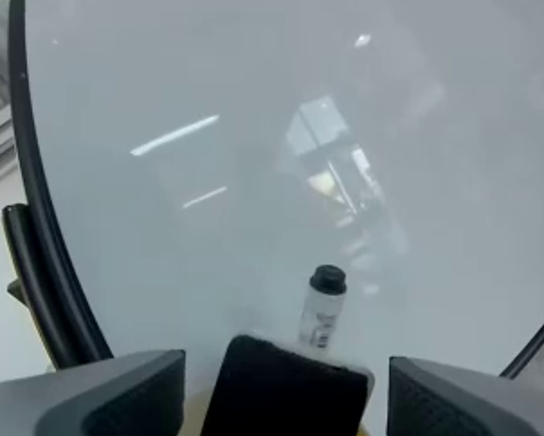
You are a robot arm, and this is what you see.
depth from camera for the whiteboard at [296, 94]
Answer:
0.201 meters
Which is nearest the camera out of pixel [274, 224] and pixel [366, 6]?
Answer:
pixel [274, 224]
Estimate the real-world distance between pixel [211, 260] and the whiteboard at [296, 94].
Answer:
0.139 meters
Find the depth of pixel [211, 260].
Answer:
0.172 meters
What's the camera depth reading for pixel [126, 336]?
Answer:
0.157 meters
